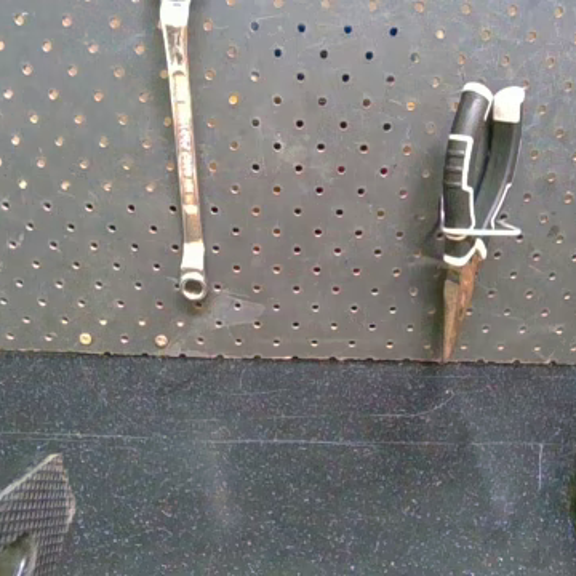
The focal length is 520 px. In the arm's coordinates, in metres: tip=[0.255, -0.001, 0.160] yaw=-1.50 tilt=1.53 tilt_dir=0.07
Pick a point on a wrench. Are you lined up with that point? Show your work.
Wrench: at (184, 119)
Where the gripper would land, going straight down: below the picture
Offset right in the picture: about -0.084 m
Offset up in the picture: about 0.228 m
Picture right, in the arm's axes = (cos(yaw), sin(yaw)) = (cos(-1.50), sin(-1.50)) = (0.071, -0.997)
Picture up, in the arm's axes = (-sin(yaw), cos(yaw)) = (0.997, 0.071)
Move = offset right * picture right + offset up * picture up = -0.084 * (0.071, -0.997) + 0.228 * (0.997, 0.071) = (0.221, 0.100) m
New position = tip + move = (0.255, -0.001) + (0.221, 0.100) = (0.476, 0.099) m
Distance to move = sqrt(0.221^2 + 0.100^2) = 0.243 m
Lined up (within 0.02 m)? 0.243 >= 0.02, so no
